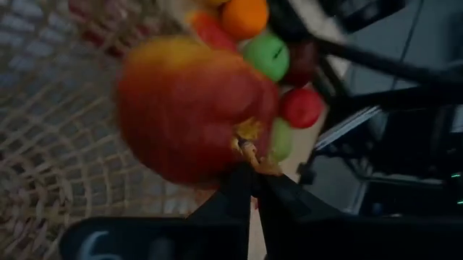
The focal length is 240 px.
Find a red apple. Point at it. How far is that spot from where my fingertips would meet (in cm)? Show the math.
Where the fingertips would meet: pixel (255, 172), depth ≈ 11.0 cm
Red apple: pixel (302, 50), depth ≈ 42.0 cm
Ahead = object depth − fingertip depth = 42.0 − 11.0 = 31.0 cm
Right of the fingertips ≈ 11.5 cm
Down from the fingertips ≈ -16.5 cm
Straight-line distance = √(ahead² + right² + down²) = √(31.0² + 11.5² + (-16.5)²) = 37.0 cm
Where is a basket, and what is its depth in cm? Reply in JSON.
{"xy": [74, 178], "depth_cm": 26.6}
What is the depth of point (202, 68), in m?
0.108
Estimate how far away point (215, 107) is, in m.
0.106
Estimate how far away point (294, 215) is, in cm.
6.0
